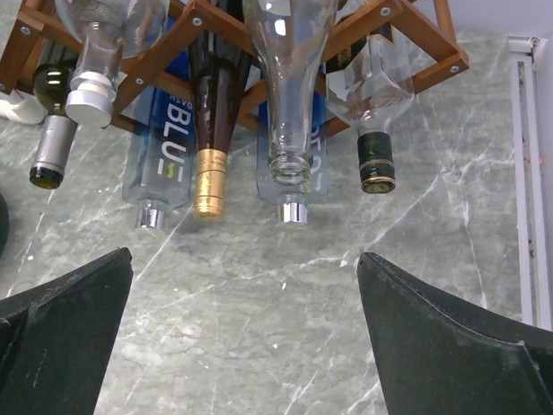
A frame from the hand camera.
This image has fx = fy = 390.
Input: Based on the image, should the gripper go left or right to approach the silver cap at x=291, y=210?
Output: right
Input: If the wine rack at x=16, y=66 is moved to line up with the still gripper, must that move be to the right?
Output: yep
